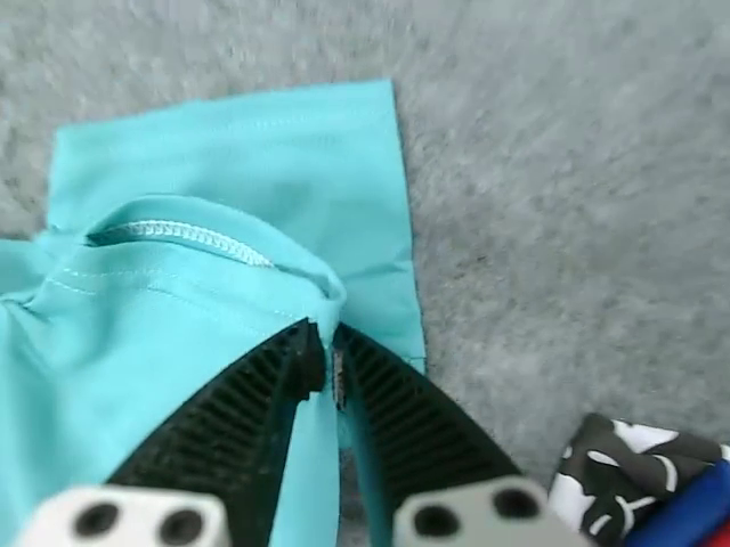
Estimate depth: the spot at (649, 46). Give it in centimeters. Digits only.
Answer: 18
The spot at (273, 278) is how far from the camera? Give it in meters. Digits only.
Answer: 0.16
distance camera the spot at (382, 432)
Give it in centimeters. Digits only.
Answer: 10
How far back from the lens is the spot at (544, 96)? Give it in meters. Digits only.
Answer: 0.18
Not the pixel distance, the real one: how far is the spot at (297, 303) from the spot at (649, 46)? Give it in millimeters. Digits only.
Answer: 148
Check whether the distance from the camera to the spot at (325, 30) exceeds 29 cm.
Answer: nope
